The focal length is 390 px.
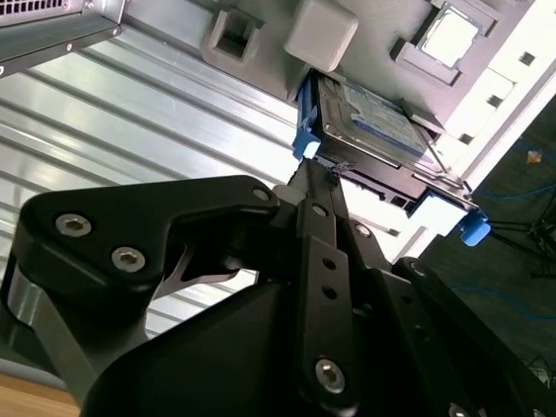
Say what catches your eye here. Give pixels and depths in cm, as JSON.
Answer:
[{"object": "disk", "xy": [371, 122], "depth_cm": 25.0}]

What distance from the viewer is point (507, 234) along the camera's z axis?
1327 millimetres

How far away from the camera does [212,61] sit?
327 millimetres

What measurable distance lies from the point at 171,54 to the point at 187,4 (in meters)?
0.043

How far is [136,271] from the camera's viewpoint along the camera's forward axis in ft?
0.235

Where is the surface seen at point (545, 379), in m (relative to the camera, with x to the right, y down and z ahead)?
(1.223, 0.784, 1.739)

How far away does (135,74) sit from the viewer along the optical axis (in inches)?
13.42

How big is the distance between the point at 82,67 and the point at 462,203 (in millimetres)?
323

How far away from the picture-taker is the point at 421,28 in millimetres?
300

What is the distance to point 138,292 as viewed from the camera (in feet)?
0.231

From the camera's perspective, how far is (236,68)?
1.079 feet

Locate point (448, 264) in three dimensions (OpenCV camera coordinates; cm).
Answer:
(63.8, 20.9, 144.1)

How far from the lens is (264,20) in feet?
1.007

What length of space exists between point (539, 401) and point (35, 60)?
10.44 inches

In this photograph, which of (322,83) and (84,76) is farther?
(84,76)

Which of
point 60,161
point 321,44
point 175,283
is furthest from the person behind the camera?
point 60,161

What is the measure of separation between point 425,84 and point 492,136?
0.089m

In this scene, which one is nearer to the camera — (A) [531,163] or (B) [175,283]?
(B) [175,283]
